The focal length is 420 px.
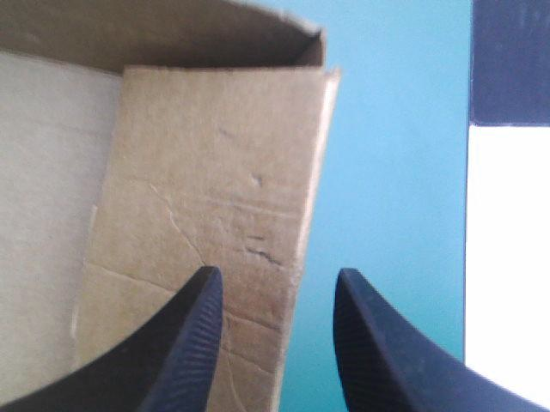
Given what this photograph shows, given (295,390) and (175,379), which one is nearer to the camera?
(175,379)

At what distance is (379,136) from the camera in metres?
0.26

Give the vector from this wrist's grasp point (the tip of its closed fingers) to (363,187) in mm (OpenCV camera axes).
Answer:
(54, -31, 139)

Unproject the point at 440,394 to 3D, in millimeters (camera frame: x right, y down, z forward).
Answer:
(25, 31, 64)

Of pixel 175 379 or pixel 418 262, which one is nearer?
pixel 175 379

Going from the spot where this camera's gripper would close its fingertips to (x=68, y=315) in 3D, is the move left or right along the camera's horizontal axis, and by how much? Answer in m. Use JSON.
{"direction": "left", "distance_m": 0.111}

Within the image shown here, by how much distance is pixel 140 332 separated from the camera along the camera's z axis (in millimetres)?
84

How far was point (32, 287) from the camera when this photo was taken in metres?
0.22

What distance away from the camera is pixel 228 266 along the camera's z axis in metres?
0.15

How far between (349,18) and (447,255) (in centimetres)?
16.1

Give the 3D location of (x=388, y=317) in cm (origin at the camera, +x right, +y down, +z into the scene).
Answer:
(2.5, 2.8, 9.1)

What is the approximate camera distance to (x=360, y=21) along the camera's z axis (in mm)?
254

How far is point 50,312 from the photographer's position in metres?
0.23

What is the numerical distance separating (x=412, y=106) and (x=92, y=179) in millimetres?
192

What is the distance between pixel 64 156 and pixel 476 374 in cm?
21.4

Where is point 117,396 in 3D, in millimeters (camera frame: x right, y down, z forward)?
(-23, 30, 62)

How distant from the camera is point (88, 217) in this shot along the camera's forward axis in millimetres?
230

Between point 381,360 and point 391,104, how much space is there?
8.23 inches

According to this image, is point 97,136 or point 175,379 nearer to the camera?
point 175,379

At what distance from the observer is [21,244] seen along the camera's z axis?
0.22m

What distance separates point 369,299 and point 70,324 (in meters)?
0.19

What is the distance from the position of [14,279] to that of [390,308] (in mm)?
205

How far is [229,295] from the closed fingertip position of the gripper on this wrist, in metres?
0.03

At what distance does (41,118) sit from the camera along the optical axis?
0.22 m

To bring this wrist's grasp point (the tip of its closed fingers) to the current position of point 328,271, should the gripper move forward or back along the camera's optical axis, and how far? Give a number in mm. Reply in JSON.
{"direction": "forward", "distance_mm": 137}
